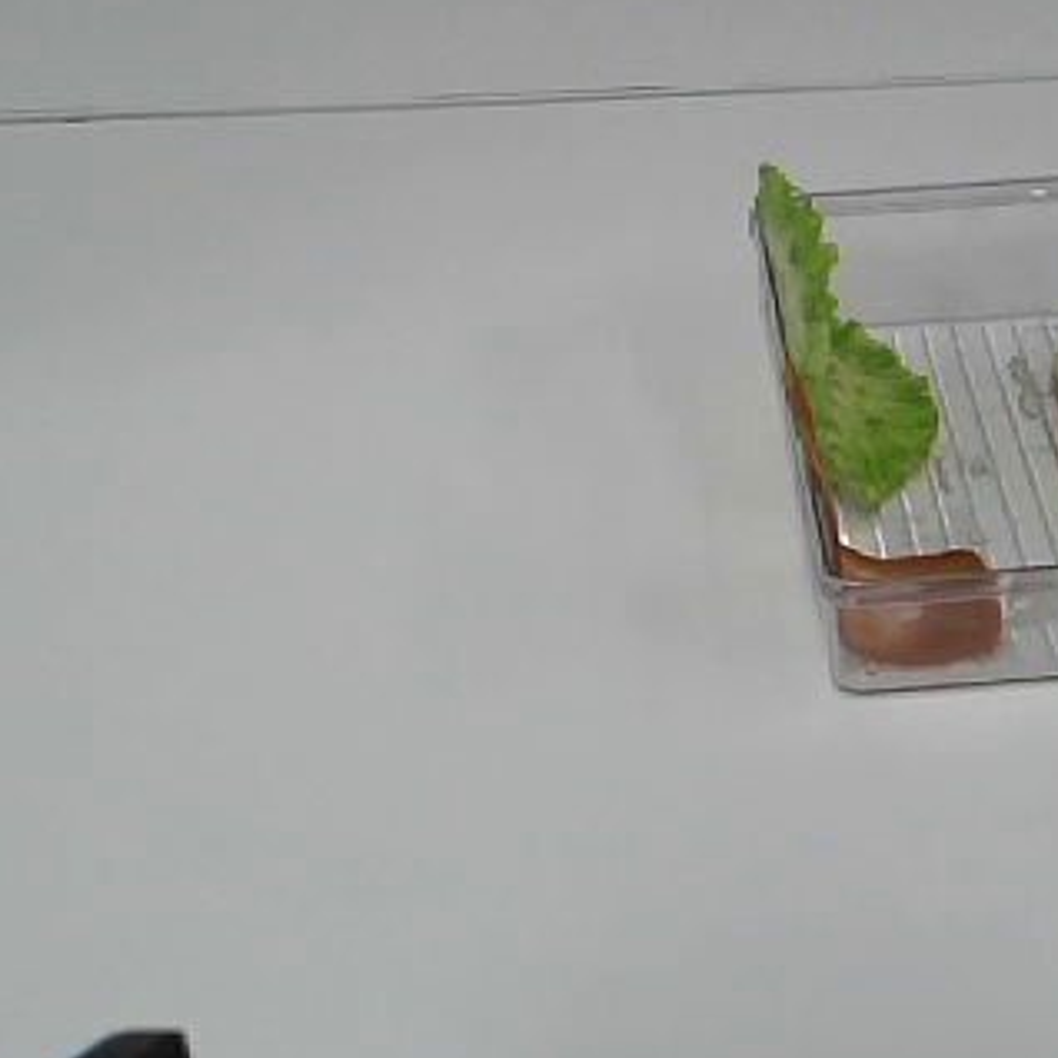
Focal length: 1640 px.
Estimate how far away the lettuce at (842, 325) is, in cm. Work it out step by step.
Actual size ≈ 9.8 cm
Endpoints: (797, 188), (897, 488)
Apparent size = √((897 - 797)² + (488 - 188)²) = 316 px
Distance = focal length · actual size / apparent size = 1640 · 9.8 / 316 = 50.9 cm
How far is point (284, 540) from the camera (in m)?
0.52
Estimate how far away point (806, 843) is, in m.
0.44
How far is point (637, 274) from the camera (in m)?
0.61
